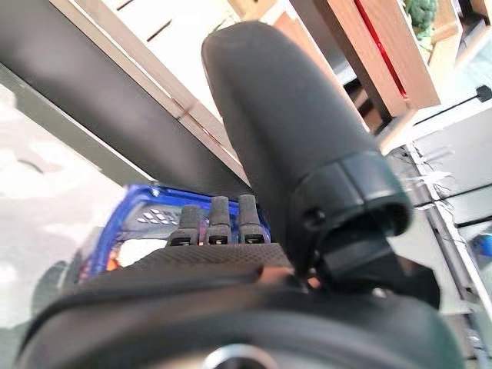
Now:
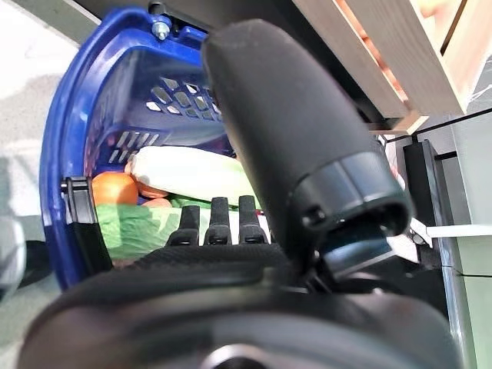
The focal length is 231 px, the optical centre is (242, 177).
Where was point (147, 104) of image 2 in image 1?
[141, 222]
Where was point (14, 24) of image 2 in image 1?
[54, 152]
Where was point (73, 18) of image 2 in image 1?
[94, 147]
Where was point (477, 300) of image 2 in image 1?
out of view
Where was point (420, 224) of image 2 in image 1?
hidden
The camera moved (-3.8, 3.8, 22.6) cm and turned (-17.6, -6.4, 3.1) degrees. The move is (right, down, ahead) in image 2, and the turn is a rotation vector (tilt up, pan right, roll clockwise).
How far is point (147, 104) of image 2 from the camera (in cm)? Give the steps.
In image 1: (141, 222)
Lens distortion: small
Corrected for the turn = (141, 222) rotated by (17.6, 6.4, -3.1) degrees = (172, 154)
Parallax in y = 154 - 104 = 50 px
Pixels from centre = 154 - 177 = -23 px
Depth = (focal length · move down - pixels from centre · move ahead) / parallax = (231 · 3.8 - (-23) · 22.6) / 50 = (877.8 - (-519.8)) / 50 = 1397.6 / 50 = 28.0 cm
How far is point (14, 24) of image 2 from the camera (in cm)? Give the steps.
In image 1: (54, 152)
Lens distortion: too large to triangulate
Depth by eye ≈ 39.8 cm
